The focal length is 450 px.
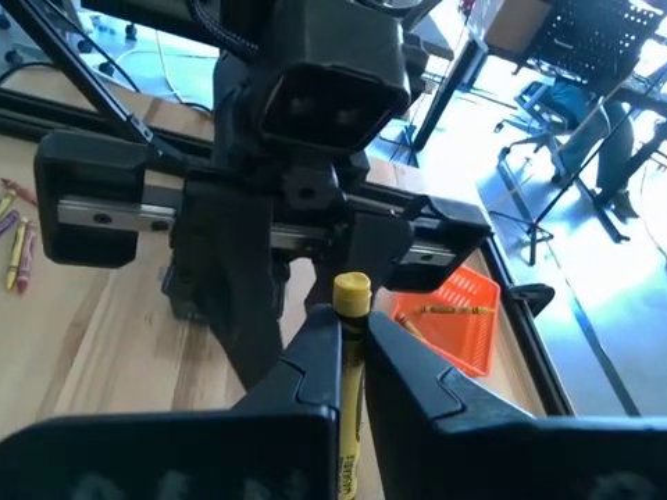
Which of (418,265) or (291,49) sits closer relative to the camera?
(291,49)

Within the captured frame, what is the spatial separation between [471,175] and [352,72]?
9.280 ft

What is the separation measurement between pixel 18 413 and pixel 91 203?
0.913 ft

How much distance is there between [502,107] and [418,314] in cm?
350.0

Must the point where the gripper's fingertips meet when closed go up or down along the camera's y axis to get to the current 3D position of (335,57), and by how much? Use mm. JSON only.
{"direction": "up", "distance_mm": 79}

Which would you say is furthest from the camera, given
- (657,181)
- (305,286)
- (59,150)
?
(657,181)

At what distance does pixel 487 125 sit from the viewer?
3.498m

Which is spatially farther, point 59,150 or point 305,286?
point 305,286

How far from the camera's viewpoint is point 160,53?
8.245 feet

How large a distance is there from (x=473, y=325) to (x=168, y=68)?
241.5 centimetres

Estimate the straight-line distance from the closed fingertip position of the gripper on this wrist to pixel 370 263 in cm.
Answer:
7.2

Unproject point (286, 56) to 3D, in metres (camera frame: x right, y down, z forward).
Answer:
(-0.015, -0.061, 0.141)

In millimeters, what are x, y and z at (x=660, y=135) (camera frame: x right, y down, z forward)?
(1931, -678, 2699)

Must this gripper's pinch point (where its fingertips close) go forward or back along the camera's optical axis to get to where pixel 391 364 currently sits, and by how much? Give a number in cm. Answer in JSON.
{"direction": "back", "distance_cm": 3.3}

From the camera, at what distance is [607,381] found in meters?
1.912

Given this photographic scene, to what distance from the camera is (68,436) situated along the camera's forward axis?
1.34 inches

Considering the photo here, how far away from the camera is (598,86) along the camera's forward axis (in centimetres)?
213.2

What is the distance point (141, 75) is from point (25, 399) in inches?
91.60

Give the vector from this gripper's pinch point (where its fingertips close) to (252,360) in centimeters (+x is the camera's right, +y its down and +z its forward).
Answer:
(-3.3, 1.7, 3.5)

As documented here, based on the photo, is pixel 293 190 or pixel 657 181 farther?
pixel 657 181

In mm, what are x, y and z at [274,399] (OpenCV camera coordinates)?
(-8, 21, 63)

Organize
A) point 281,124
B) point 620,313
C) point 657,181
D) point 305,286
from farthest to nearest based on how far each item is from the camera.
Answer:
point 657,181 > point 620,313 > point 305,286 > point 281,124

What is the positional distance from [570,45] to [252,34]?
2.259 metres

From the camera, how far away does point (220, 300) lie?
0.555 ft

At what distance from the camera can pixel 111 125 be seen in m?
0.535

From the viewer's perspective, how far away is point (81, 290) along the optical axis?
0.426 metres

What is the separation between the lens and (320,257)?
0.641ft
